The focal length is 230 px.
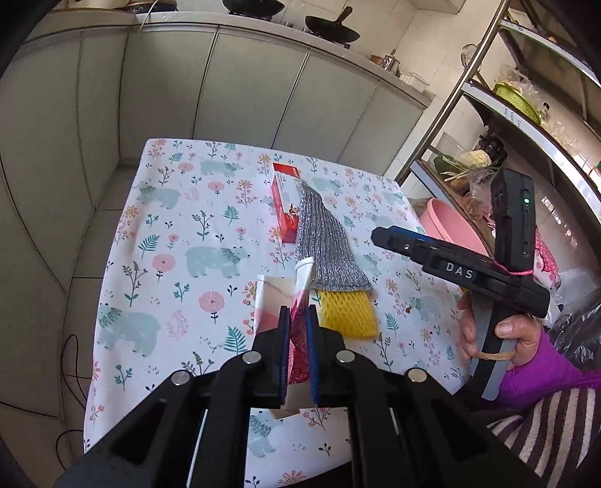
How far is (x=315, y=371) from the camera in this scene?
0.07 meters

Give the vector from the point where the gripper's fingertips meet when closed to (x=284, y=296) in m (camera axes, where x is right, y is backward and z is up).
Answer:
(-0.008, -0.006, 0.010)

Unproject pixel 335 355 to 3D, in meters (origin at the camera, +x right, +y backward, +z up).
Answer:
(0.013, -0.079, -0.037)

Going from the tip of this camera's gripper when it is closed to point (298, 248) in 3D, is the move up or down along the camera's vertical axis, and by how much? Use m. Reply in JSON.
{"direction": "up", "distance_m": 0.042}

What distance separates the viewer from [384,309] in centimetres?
26.0

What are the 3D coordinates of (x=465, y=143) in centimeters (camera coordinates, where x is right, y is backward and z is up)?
(83.8, -83.8, 56.5)

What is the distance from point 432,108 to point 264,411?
59.18 inches

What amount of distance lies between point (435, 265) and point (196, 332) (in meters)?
0.19

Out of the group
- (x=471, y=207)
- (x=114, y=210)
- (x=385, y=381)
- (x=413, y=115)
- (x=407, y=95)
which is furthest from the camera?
(x=413, y=115)

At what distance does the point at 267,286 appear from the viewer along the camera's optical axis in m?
0.14

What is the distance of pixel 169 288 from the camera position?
0.601 ft

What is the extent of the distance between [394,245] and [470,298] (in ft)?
0.31

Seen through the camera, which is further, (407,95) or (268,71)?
(407,95)

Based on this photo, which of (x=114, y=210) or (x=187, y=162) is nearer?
(x=187, y=162)

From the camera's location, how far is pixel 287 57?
0.70 meters

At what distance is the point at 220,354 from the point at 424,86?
1409mm

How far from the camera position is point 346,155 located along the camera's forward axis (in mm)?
1212

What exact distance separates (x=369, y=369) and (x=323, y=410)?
0.426 ft

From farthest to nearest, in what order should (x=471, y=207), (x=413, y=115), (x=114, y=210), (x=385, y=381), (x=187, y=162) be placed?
(x=413, y=115)
(x=114, y=210)
(x=471, y=207)
(x=187, y=162)
(x=385, y=381)

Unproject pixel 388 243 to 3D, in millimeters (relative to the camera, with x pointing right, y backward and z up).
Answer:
(83, -202, 11)

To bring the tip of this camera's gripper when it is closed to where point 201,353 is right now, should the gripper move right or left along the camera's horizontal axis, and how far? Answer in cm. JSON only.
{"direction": "left", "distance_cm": 7.7}

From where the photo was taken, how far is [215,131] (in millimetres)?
900

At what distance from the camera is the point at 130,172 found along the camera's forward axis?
847mm

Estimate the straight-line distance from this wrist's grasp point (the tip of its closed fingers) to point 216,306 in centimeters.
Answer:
9.5

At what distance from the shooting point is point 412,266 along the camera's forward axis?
340 mm

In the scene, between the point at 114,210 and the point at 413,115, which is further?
the point at 413,115

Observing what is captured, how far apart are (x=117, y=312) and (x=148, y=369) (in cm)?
5.4
